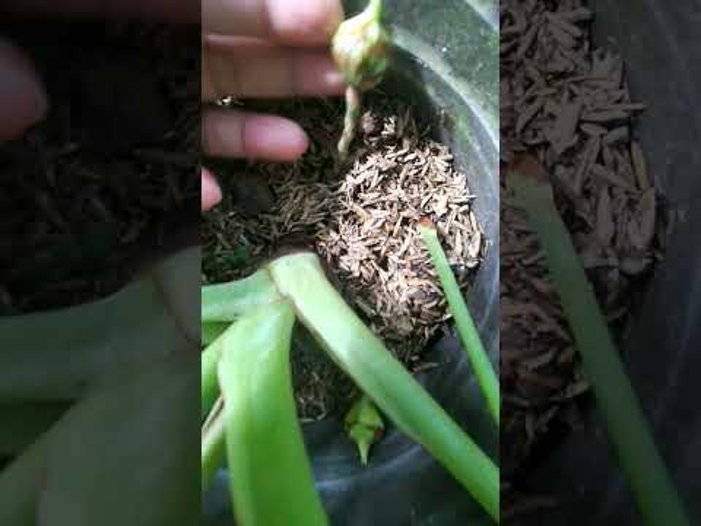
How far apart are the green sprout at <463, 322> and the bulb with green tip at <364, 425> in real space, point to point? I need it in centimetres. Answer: about 6.3 centimetres
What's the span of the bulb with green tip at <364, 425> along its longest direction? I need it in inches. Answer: about 1.2 inches
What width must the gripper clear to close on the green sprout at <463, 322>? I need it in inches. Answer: about 0.3 inches
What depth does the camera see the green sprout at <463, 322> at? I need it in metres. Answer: about 0.585 metres
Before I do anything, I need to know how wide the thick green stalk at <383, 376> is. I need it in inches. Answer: about 0.8 inches
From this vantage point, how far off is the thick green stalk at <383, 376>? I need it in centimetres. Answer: about 57.3 centimetres
